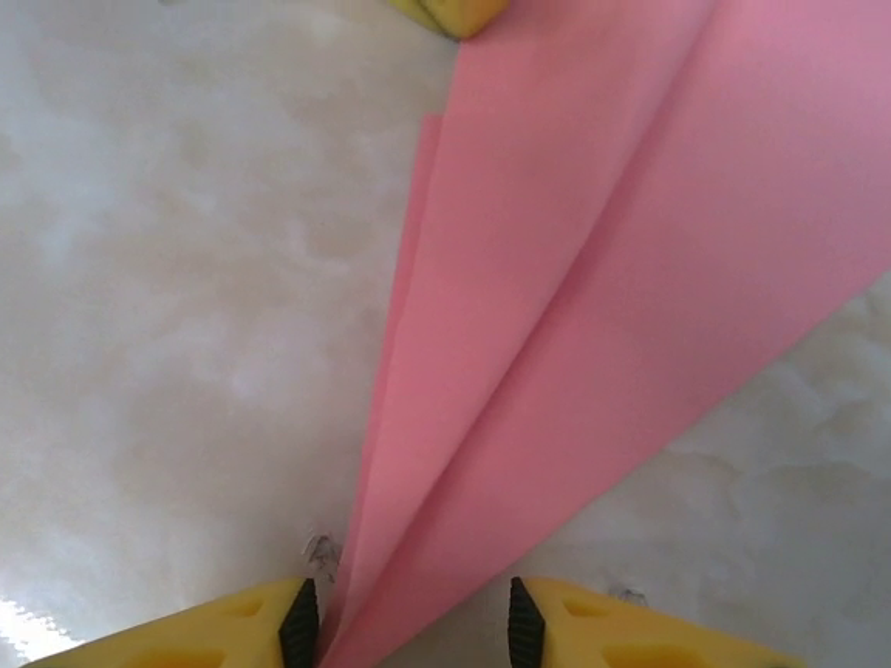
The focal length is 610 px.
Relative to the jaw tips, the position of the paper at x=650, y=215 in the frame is higher.
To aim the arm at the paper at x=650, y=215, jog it 1.7 in to the right and 2.0 in up.
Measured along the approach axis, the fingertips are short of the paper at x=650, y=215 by 1.7 in.
